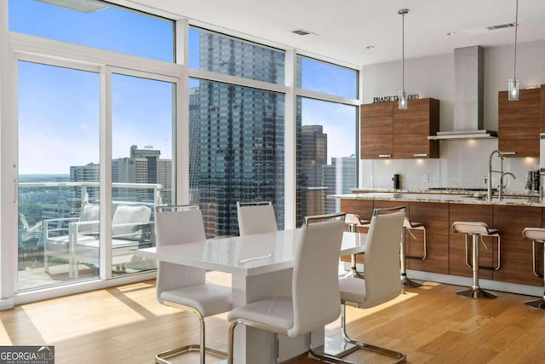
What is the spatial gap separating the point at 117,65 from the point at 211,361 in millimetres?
3359

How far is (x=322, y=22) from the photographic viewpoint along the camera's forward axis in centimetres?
609

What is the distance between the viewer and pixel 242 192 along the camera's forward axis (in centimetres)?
686

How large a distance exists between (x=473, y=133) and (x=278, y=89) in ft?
9.00

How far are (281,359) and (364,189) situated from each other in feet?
17.1

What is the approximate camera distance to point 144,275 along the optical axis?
568cm

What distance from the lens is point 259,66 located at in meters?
7.14

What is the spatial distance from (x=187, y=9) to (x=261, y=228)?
2726 mm

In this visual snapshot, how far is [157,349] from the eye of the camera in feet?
11.5

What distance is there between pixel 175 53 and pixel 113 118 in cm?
117

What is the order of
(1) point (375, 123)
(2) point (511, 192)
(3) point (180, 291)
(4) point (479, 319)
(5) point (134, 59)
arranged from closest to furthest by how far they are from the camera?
1. (3) point (180, 291)
2. (4) point (479, 319)
3. (5) point (134, 59)
4. (2) point (511, 192)
5. (1) point (375, 123)

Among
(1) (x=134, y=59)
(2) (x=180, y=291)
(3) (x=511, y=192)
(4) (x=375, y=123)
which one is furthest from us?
(4) (x=375, y=123)

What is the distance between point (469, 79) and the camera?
7375 mm

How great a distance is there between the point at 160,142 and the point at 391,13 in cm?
290

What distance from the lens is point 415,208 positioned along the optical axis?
18.9 feet

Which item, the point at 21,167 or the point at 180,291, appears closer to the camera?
the point at 180,291

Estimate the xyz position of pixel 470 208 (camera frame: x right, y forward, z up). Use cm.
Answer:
(203, 539, -27)

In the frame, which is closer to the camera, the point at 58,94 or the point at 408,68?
the point at 58,94

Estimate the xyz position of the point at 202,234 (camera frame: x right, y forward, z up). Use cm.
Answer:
(-49, 368, -37)

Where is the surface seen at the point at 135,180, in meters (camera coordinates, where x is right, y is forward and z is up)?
(-1.47, 5.63, 0.02)

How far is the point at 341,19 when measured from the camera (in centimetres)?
593

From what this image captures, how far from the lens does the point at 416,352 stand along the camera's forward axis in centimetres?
349

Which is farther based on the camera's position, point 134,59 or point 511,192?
point 511,192
